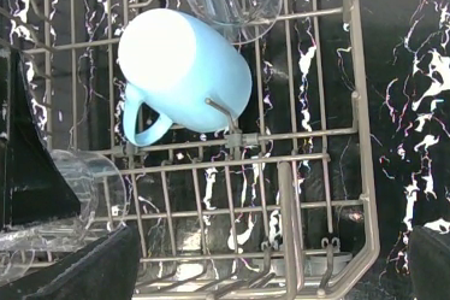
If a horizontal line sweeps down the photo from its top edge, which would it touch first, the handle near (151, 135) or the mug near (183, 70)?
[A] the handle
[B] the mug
B
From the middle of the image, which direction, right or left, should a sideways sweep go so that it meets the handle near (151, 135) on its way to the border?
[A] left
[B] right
A
